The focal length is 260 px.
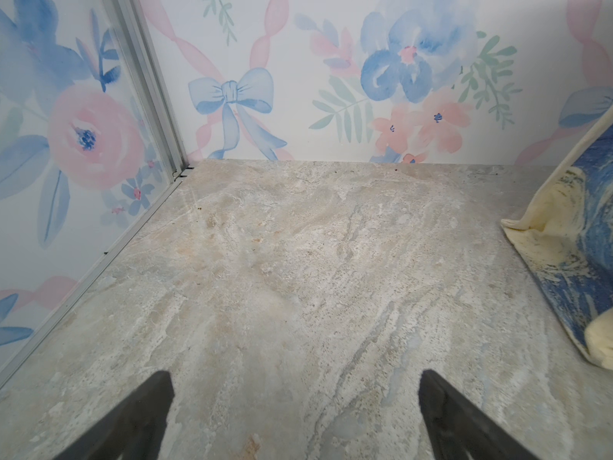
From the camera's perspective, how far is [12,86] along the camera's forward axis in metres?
0.241

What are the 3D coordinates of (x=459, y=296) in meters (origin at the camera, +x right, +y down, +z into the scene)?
(0.134, 0.055, 0.232)

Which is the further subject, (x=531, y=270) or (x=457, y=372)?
(x=531, y=270)

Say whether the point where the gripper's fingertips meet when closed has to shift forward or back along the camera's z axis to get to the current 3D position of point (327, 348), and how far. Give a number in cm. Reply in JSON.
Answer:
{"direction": "forward", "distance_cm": 10.4}

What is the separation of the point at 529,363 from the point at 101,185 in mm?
486

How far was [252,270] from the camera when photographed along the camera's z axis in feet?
0.847

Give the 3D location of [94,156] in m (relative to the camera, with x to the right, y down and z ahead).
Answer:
(-0.280, -0.090, 0.328)

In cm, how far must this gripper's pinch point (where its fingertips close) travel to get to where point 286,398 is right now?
9.7

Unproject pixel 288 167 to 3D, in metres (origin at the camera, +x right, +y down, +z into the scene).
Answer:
(-0.031, -0.096, 0.424)

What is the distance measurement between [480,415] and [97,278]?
322mm

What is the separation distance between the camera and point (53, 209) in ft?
0.914

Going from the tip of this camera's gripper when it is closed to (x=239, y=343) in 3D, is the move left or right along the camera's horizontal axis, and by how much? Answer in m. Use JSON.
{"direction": "left", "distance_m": 0.050}

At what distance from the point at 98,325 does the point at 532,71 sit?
586 mm

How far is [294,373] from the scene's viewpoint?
0.185 meters

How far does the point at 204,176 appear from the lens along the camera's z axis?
0.408 meters

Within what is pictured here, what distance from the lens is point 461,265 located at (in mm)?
258

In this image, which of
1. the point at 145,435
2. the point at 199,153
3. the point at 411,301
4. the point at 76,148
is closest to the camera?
the point at 145,435

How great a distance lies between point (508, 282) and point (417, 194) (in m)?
0.145

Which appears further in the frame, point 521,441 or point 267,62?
point 267,62

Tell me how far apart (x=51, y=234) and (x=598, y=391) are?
0.499 m

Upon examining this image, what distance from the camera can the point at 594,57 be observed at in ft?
1.168

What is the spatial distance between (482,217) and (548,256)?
0.075 metres

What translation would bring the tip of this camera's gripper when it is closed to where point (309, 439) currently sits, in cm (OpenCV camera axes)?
(0.5, 6.9, 6.2)

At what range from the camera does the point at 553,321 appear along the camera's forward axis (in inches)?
8.41

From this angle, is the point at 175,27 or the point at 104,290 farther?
the point at 175,27

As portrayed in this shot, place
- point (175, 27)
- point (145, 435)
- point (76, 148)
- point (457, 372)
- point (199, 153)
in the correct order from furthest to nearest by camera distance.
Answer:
1. point (199, 153)
2. point (175, 27)
3. point (76, 148)
4. point (457, 372)
5. point (145, 435)

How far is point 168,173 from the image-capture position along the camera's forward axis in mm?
461
